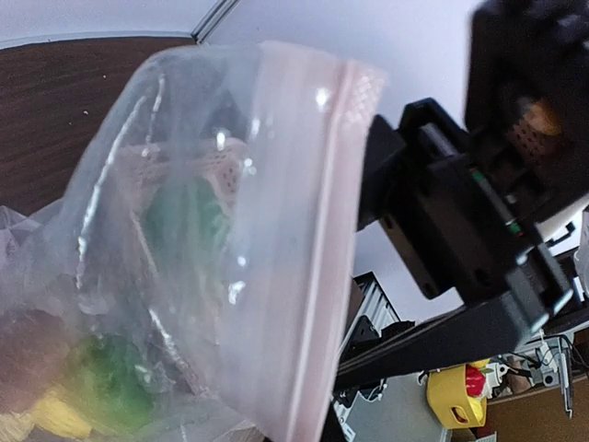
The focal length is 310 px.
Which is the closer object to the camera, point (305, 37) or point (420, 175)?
point (420, 175)

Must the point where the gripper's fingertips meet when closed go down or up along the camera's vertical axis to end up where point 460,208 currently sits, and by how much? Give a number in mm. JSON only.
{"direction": "up", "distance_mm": 60}

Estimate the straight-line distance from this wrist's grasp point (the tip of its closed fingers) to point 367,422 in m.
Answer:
0.529

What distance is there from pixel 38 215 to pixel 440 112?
0.372m

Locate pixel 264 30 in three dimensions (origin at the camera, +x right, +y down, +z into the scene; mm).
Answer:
(-80, -425, 563)

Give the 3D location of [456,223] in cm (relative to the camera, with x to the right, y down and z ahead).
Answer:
(5.3, -0.3, 9.8)

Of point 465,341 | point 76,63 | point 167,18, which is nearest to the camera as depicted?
point 465,341

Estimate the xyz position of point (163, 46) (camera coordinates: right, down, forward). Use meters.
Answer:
(-0.274, -0.363, 0.496)

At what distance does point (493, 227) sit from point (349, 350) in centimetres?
51.4

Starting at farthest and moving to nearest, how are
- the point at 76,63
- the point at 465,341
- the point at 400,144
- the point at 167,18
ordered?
the point at 167,18 > the point at 76,63 > the point at 400,144 > the point at 465,341

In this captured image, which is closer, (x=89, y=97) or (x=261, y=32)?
(x=89, y=97)

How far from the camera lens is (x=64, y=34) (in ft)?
1.102

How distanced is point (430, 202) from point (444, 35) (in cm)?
51.2

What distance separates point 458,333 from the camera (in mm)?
85

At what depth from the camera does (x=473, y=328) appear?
0.274ft

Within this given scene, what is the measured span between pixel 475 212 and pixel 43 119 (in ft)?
1.493

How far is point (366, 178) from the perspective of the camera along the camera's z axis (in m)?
0.105

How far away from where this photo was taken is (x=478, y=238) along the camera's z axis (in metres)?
0.091

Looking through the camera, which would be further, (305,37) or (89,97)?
(305,37)

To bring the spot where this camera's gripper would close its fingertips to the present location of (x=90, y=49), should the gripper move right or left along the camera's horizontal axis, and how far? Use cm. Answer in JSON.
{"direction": "left", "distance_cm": 34.8}

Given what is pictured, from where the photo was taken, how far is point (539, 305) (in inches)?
3.07

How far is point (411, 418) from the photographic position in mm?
612

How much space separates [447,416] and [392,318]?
329 mm

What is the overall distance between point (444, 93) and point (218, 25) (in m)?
0.518

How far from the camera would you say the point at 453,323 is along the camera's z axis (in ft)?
0.282

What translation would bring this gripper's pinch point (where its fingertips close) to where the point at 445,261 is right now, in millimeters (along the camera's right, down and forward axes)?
(57, -41, 22)

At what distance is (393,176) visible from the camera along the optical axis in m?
0.118
